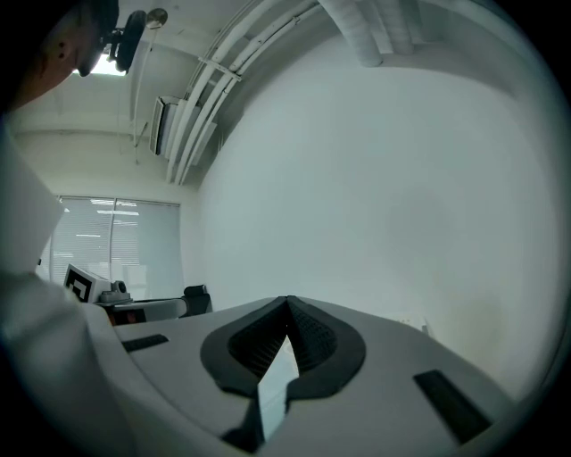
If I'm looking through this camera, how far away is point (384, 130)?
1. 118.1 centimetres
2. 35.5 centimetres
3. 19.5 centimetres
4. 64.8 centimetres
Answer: 2
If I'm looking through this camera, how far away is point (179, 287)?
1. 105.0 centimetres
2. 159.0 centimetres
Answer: 2
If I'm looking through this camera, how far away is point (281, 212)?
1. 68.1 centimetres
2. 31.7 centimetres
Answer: 1
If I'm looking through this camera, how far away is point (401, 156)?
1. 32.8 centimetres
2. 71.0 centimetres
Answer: 1
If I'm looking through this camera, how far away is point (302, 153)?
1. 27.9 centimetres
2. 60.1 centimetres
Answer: 2
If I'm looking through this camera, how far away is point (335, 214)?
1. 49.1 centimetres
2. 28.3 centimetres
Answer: 1
